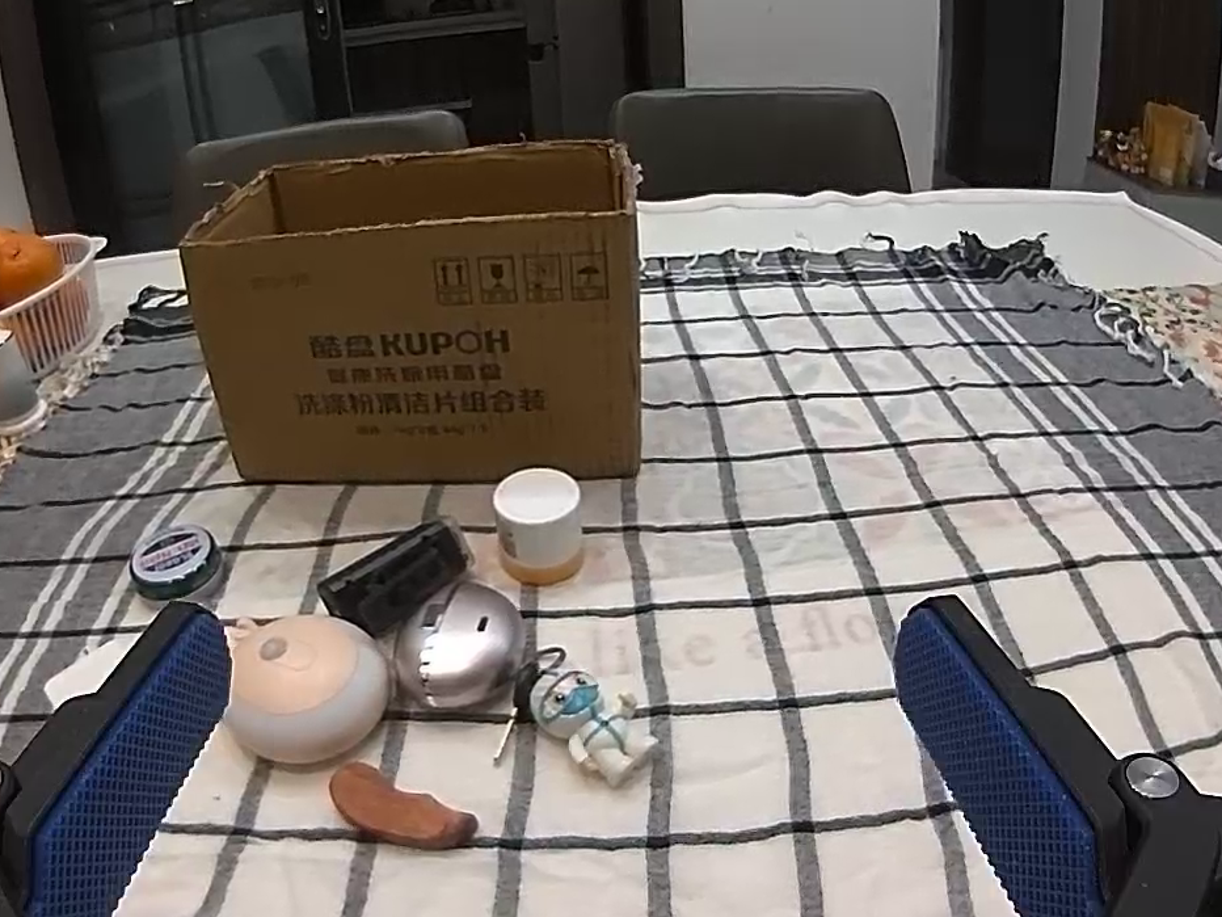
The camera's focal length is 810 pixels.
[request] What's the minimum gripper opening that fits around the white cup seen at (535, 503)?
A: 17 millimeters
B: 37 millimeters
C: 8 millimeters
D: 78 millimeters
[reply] B
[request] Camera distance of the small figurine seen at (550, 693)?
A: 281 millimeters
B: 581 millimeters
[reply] A
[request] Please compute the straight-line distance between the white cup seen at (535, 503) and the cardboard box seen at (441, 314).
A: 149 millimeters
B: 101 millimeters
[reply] B
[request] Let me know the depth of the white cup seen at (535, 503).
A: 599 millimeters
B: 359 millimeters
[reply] B
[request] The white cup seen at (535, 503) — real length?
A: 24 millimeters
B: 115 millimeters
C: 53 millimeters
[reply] C
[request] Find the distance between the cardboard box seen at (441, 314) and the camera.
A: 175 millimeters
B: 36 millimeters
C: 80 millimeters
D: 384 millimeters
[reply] D
